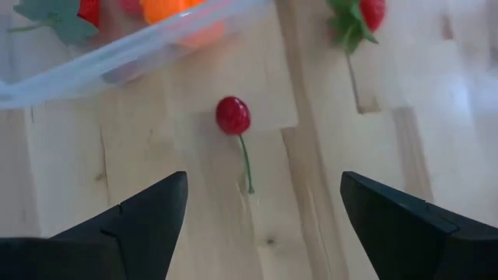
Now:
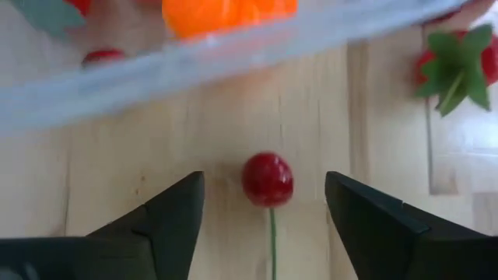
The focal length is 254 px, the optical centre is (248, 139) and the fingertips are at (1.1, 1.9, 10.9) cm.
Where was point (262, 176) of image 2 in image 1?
[228, 114]
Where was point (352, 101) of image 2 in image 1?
[290, 58]
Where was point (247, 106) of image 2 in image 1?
[214, 72]
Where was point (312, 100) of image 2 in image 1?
[260, 62]
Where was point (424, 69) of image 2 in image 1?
[332, 24]
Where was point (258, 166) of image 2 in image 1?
[225, 107]
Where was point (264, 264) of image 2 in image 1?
[243, 177]
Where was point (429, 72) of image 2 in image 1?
[335, 25]
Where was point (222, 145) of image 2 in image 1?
[201, 101]
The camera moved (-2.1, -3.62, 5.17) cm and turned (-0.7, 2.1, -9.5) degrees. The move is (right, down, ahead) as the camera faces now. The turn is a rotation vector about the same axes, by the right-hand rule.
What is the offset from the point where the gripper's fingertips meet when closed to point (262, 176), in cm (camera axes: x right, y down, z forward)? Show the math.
Match in image 1: (228, 114)
Lens distortion: small
Without the rotation = (228, 114) rotated by (0.7, -2.1, 9.5) degrees = (223, 107)
Parallax in y = 107 - 176 = -69 px
Pixels from centre = 107 - 139 = -32 px
Depth = (focal length * move down - pixels from centre * move ahead) / parallax = (254 * (-3.62) - (-32) * 5.17) / (-69) = (-919.48 - (-165.44)) / (-69) = -754.04 / (-69) = 10.9 cm
Right of the camera = (x - centre x) * depth / focal length = (262 - 248) * 10.9 / 254 = 0.6 cm
Down from the camera = (y - centre y) * depth / focal length = (176 - 139) * 10.9 / 254 = 1.6 cm
Offset = (right, down, depth) - fingertips = (0.6, 1.6, 10.9) - (1.1, 1.9, 10.9) = (-0.5, -0.3, 0.0) cm
If I closed now, would that point be between the fingertips? yes
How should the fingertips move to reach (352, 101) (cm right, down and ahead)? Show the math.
Match in image 1: (290, 58)
Lens distortion: small
Without the rotation = (290, 58) rotated by (0.7, -2.1, 9.5) degrees = (294, 62)
Parallax in x = 294 - 352 = -58 px
Pixels from centre = 294 - 248 = 46 px
Depth = (focal length * move right - pixels from centre * move ahead) / parallax = (254 * (-2.1) - 46 * 5.17) / (-58) = (-533.4 - 237.82) / (-58) = -771.22 / (-58) = 13.3 cm
Right of the camera = (x - centre x) * depth / focal length = (352 - 248) * 13.3 / 254 = 5.4 cm
Down from the camera = (y - centre y) * depth / focal length = (101 - 139) * 13.3 / 254 = -2.0 cm
Offset = (right, down, depth) - fingertips = (5.4, -2.0, 13.3) - (1.1, 1.9, 10.9) = (4.3, -3.9, 2.4) cm
If I closed now, would that point be between the fingertips? no
